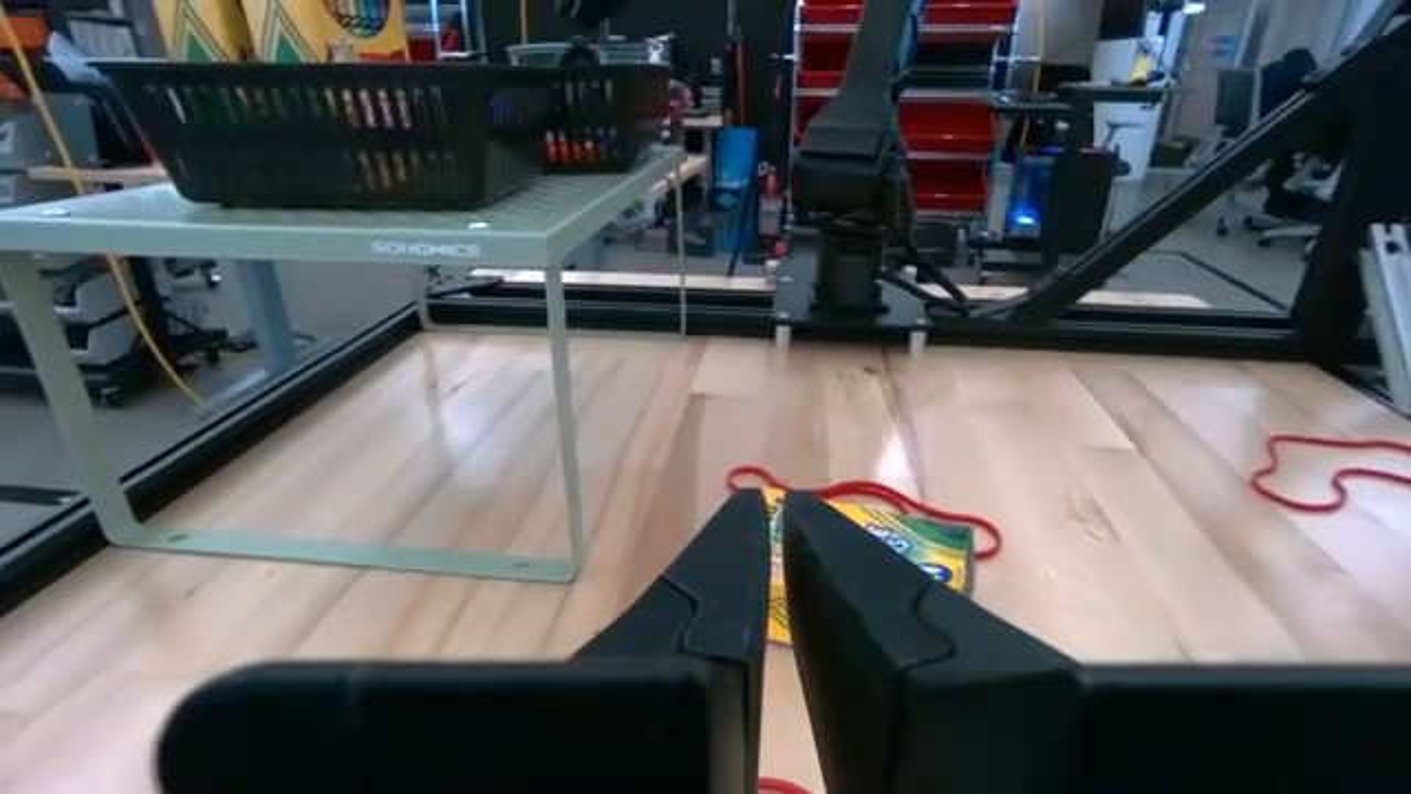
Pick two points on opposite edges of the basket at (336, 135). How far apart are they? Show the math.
Physical span ~ 5.5 cm
Edge pixels: (323, 206), (324, 64)
Apparent span = sqrt((324 - 323)**2 + (206 - 64)**2) = 142 px
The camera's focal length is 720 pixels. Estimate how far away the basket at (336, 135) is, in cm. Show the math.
Depth = focal length * physical span / apparent span = 720 * 5.5 / 142 = 27.9 cm
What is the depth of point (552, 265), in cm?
25.4
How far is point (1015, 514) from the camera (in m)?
0.36
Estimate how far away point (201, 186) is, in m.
0.29
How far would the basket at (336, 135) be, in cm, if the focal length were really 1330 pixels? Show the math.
Depth = focal length * physical span / apparent span = 1330 * 5.5 / 142 = 51.5 cm
